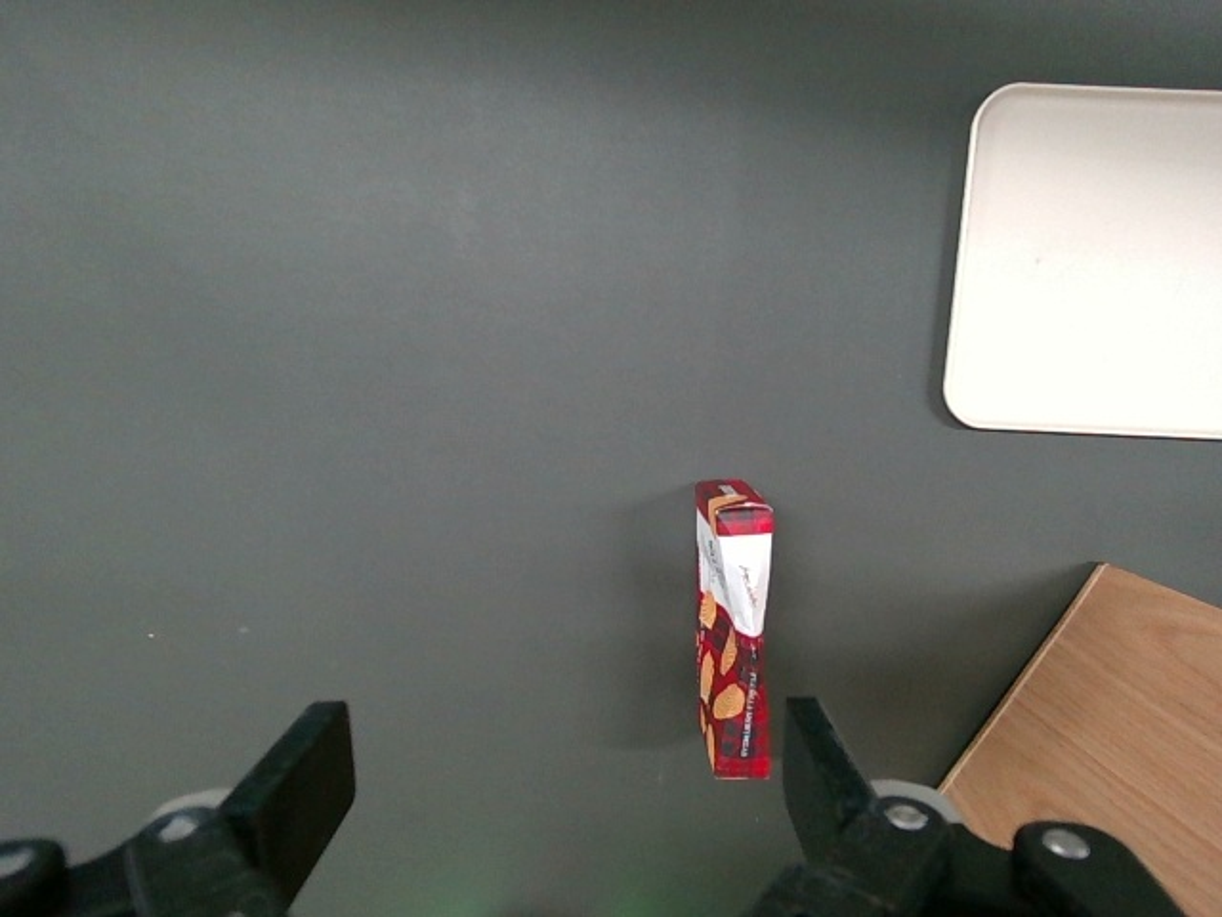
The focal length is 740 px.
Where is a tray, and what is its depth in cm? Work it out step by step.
Position in the image: (1089, 256)
Edge pixels: (1081, 435), (1096, 87)
Size in the image = sqrt((1096 - 1081)**2 + (435 - 87)**2) = 348 px
Physical size ~ 26.8 cm
Distance = focal length * physical size / size in the image = 740 * 26.8 / 348 = 57.0 cm
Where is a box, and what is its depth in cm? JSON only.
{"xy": [734, 631], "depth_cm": 54.1}
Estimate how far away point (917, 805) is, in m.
0.120
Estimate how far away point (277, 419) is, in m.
0.616
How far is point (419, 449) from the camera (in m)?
0.619
